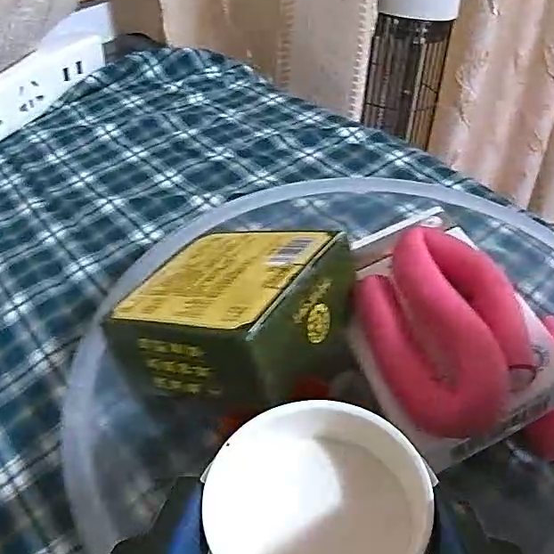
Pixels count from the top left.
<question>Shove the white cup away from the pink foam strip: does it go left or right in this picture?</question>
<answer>Left</answer>
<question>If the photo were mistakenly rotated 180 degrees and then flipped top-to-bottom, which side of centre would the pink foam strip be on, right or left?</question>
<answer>Left</answer>
